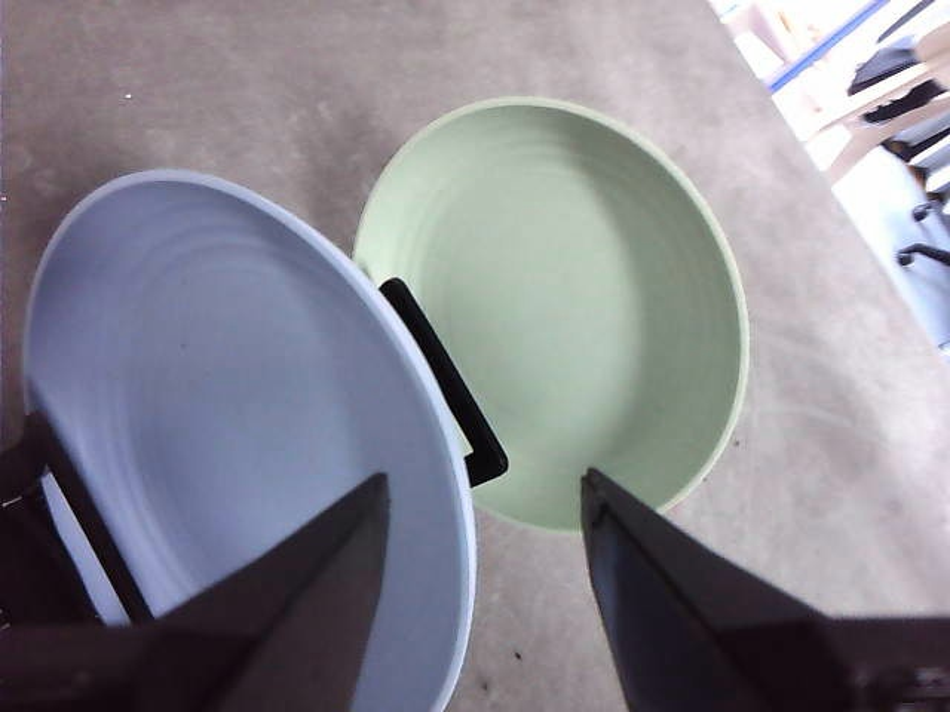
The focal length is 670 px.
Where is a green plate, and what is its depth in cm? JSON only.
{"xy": [579, 297], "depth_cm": 31.1}
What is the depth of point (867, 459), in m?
0.59
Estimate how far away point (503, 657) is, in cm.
35.4
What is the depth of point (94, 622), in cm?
26.3
